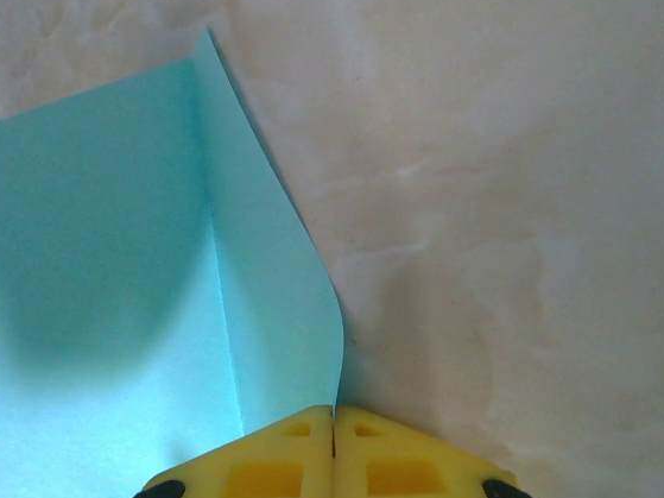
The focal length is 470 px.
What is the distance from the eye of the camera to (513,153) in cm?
6.7

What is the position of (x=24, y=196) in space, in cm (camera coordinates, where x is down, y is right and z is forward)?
(-1.1, -6.4, 9.6)

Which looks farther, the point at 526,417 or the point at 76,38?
the point at 76,38

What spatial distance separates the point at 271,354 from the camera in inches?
4.20

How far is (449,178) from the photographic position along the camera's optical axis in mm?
73

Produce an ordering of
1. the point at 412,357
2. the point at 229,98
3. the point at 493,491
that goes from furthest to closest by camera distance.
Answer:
the point at 229,98 → the point at 412,357 → the point at 493,491

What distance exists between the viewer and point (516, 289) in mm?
69

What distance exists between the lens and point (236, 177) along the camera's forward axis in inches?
4.15

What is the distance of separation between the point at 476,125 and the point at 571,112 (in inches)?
0.51

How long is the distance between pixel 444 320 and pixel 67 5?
0.153m

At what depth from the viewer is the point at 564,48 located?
6.1cm

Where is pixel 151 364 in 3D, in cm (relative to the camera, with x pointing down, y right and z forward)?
(2.9, -4.5, 11.5)

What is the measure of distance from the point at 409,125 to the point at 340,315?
0.124ft

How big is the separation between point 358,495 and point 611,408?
0.118 ft

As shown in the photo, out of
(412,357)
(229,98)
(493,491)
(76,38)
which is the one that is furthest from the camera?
(76,38)

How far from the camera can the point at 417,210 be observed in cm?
7.8

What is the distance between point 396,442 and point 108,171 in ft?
0.275

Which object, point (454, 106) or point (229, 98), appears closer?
point (454, 106)

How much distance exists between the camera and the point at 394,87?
7.7cm

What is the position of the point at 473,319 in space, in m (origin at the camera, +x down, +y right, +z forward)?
(0.011, 0.022, 0.074)

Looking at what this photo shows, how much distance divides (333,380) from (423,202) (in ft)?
0.136

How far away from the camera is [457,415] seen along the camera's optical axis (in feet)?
0.254

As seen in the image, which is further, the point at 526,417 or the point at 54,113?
the point at 54,113
